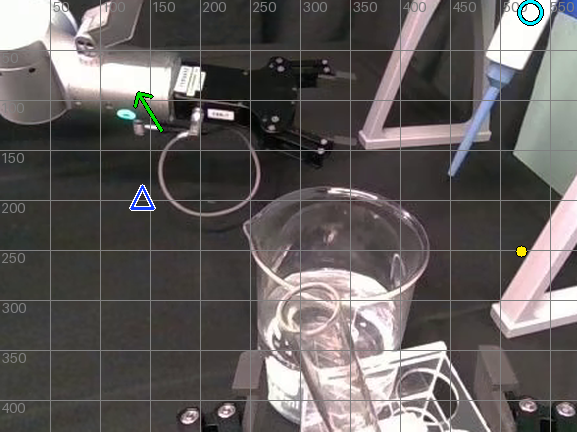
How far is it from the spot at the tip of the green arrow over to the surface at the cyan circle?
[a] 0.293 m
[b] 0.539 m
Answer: [a]
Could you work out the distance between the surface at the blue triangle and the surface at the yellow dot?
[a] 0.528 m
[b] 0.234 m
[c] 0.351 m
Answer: [c]
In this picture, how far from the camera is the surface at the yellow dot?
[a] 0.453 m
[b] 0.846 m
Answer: [a]
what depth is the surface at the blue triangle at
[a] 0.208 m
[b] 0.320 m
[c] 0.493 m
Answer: [c]
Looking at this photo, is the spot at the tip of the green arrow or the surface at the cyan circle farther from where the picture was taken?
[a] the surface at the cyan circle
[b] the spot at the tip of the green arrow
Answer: [b]
